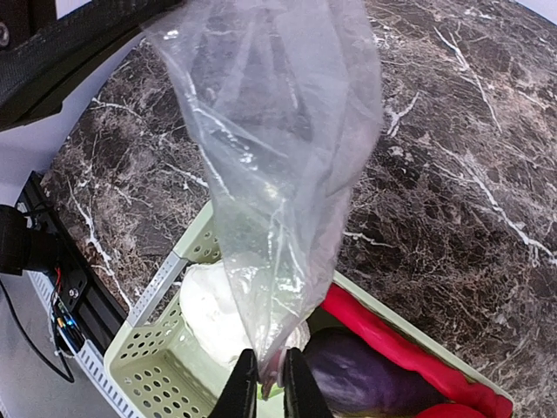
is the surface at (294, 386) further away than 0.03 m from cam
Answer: yes
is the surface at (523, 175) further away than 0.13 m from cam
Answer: yes
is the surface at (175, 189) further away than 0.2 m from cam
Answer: yes
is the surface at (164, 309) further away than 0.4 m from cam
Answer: no
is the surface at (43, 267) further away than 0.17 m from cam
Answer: yes
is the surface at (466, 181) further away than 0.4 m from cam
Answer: no
